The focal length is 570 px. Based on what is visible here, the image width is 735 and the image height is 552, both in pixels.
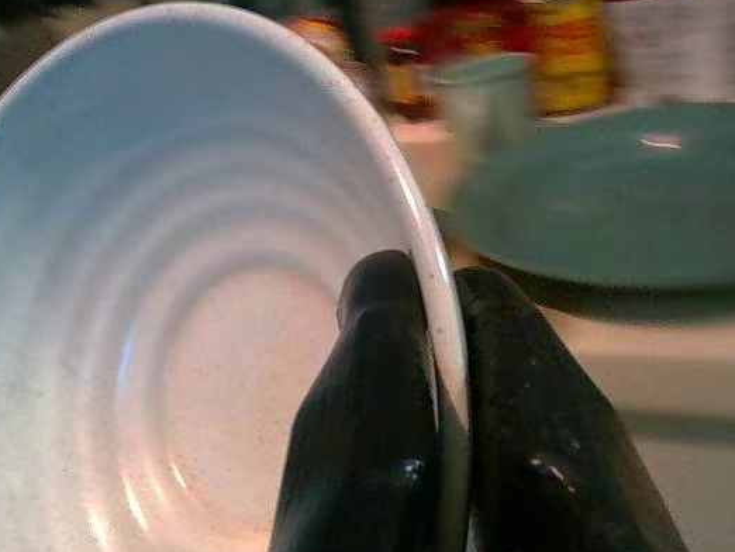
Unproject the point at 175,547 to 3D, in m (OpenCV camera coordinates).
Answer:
(-0.047, 0.066, 0.145)

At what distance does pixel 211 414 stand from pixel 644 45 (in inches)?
18.63

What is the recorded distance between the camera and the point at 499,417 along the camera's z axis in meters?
0.06

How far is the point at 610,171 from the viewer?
1.197 feet

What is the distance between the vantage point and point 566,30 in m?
0.49

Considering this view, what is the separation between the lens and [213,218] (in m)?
0.15

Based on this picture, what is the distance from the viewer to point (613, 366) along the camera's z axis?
0.24 m

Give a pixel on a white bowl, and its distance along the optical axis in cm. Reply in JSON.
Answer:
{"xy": [148, 323], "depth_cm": 15.9}

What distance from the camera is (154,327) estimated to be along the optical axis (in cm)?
15.9

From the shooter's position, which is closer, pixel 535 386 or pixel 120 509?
pixel 535 386

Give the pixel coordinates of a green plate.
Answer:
(655,187)

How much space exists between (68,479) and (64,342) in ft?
0.12

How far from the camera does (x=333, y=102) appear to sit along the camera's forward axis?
0.286ft

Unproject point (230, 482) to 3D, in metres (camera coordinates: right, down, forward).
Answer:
(-0.033, 0.049, 0.141)

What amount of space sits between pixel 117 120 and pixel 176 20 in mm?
43

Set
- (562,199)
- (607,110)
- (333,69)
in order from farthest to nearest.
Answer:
(607,110) > (562,199) > (333,69)

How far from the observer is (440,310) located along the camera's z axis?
72mm

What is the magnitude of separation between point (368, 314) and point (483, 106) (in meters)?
0.41

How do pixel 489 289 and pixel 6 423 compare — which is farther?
pixel 6 423
